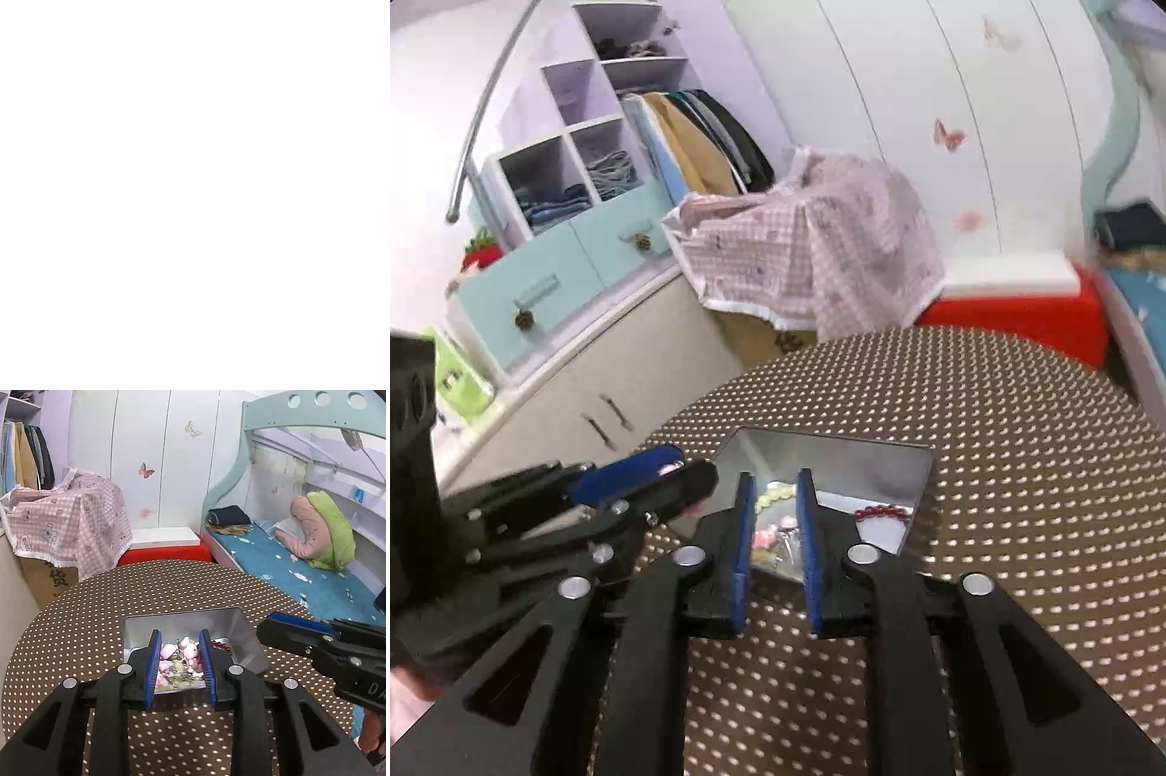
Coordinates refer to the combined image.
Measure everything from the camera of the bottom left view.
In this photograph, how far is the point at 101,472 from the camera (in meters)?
1.100

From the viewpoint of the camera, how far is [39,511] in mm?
538

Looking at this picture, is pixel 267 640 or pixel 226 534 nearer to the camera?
pixel 267 640

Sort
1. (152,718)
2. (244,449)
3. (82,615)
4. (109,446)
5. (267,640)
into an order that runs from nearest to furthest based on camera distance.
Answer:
(267,640), (152,718), (82,615), (109,446), (244,449)

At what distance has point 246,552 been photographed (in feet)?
3.913

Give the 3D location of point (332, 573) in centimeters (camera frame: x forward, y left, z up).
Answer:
(115.7, -111.3, 8.6)

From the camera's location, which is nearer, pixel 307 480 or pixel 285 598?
pixel 285 598

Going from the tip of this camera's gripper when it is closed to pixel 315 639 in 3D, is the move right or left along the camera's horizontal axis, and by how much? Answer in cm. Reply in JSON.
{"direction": "right", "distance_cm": 8.4}

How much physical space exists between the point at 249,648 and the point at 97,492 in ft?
3.132

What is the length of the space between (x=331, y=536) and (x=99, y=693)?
151.4 cm

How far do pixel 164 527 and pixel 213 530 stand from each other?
433 millimetres

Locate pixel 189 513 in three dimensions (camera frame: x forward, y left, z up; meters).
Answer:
(1.543, 0.027, 0.608)

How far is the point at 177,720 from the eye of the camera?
164 mm

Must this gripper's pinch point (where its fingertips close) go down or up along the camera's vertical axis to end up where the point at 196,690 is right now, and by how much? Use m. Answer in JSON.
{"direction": "down", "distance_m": 0.053}

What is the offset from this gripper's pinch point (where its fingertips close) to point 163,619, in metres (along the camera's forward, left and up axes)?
(0.083, 0.027, -0.003)

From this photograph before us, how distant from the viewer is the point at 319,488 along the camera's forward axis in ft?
4.479

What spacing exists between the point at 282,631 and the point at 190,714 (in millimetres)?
148

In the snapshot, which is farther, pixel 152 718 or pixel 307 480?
pixel 307 480

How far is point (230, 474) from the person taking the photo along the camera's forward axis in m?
1.374

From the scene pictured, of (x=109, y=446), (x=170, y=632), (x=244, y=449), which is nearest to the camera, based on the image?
(x=170, y=632)

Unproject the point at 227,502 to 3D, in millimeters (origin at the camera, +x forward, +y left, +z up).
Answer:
(1530, -313, 729)

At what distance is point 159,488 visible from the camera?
1.335 m

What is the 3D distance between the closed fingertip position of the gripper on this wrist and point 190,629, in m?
0.109

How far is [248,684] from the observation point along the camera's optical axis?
0.220 feet

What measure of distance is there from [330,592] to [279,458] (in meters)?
1.329

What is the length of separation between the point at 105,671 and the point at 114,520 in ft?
3.381

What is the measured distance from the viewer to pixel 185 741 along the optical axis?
14.4 cm
